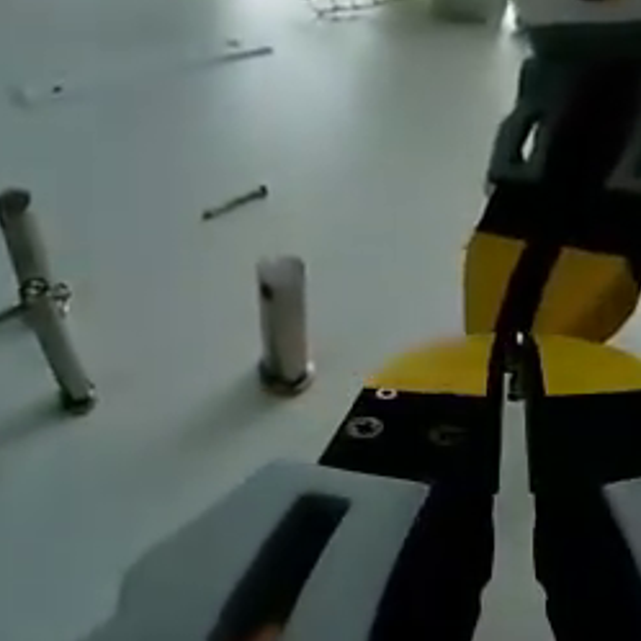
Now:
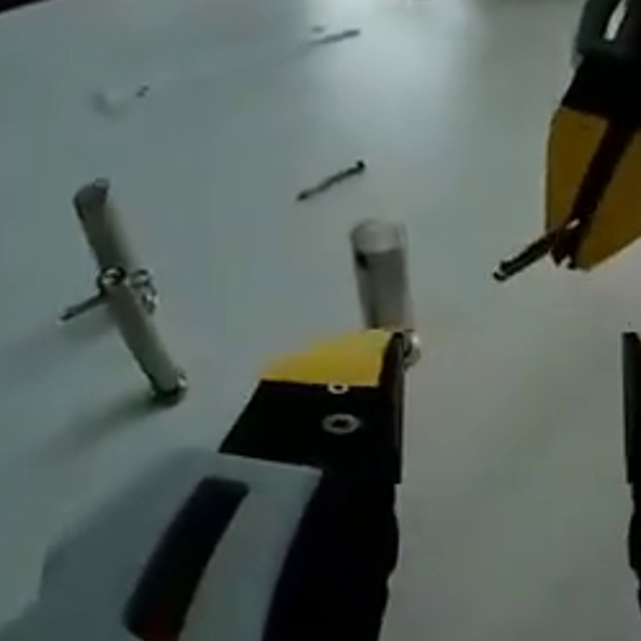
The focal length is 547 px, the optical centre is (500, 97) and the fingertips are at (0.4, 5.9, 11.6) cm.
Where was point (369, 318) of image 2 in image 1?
[269, 347]
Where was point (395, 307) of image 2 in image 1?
[293, 337]
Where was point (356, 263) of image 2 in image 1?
[260, 294]
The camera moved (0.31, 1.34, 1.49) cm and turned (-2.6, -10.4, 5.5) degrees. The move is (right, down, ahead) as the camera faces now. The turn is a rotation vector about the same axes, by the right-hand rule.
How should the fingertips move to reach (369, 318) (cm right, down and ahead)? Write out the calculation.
Same point in image 1: (269, 347)
Lens distortion: too large to triangulate
Depth by eye ~ 19.3 cm
Right of the camera ~ -5.0 cm
Down from the camera ~ 8.5 cm
From the fingertips = (right, down, depth) - fingertips = (-5.0, 8.5, 19.3) - (0.4, 5.9, 11.6) = (-5.4, 2.6, 7.7) cm
Between the fingers? no
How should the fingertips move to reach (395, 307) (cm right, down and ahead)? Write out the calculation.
Same point in image 1: (293, 337)
Lens distortion: too large to triangulate
Depth by eye ~ 19.1 cm
Right of the camera ~ -3.9 cm
Down from the camera ~ 7.9 cm
From the fingertips = (right, down, depth) - fingertips = (-3.9, 7.9, 19.1) - (0.4, 5.9, 11.6) = (-4.3, 2.0, 7.5) cm
Between the fingers? no
